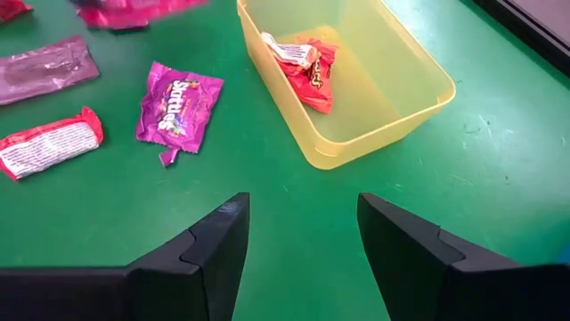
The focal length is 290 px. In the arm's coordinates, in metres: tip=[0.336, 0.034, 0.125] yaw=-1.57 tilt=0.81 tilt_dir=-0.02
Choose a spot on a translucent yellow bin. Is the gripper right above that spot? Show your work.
Translucent yellow bin: pixel (393, 85)
Where the gripper would land: (295, 256)
Offset right in the image ≈ 0.098 m
Offset up in the image ≈ 0.160 m
Image right, in the arm's axes = (cos(yaw), sin(yaw)) = (cos(-1.57), sin(-1.57)) = (0.001, -1.000)
Image up, in the arm's axes = (-sin(yaw), cos(yaw)) = (1.000, 0.001)
Move = offset right · image right + offset up · image up = 0.098 · (0.001, -1.000) + 0.160 · (1.000, 0.001) = (0.160, -0.098) m
New position = tip + move = (0.336, 0.034) + (0.160, -0.098) = (0.496, -0.064) m
Distance to move = √(0.160² + (-0.098)²) = 0.188 m
Lined up (within 0.02 m)? 0.188 ≥ 0.02, so no
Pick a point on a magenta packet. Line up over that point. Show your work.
Magenta packet: pixel (179, 101)
Where the gripper would land: (295, 256)
Offset right in the image ≈ -0.106 m
Offset up in the image ≈ 0.134 m
Image right, in the arm's axes = (cos(yaw), sin(yaw)) = (cos(-1.57), sin(-1.57)) = (0.001, -1.000)
Image up, in the arm's axes = (-sin(yaw), cos(yaw)) = (1.000, 0.001)
Move = offset right · image right + offset up · image up = -0.106 · (0.001, -1.000) + 0.134 · (1.000, 0.001) = (0.134, 0.106) m
New position = tip + move = (0.336, 0.034) + (0.134, 0.106) = (0.470, 0.140) m
Distance to move = √(0.134² + 0.106²) = 0.171 m
Lined up to begin with (within 0.02 m)? 0.171 ≥ 0.02, so no
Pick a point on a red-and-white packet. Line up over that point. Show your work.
Red-and-white packet: pixel (38, 147)
Where the gripper would land: (295, 256)
Offset right in the image ≈ -0.209 m
Offset up in the image ≈ 0.079 m
Image right, in the arm's axes = (cos(yaw), sin(yaw)) = (cos(-1.57), sin(-1.57)) = (0.001, -1.000)
Image up, in the arm's axes = (-sin(yaw), cos(yaw)) = (1.000, 0.001)
Move = offset right · image right + offset up · image up = -0.209 · (0.001, -1.000) + 0.079 · (1.000, 0.001) = (0.079, 0.209) m
New position = tip + move = (0.336, 0.034) + (0.079, 0.209) = (0.415, 0.243) m
Distance to move = √(0.079² + 0.209²) = 0.223 m
Lined up to begin with (within 0.02 m)? 0.223 ≥ 0.02, so no
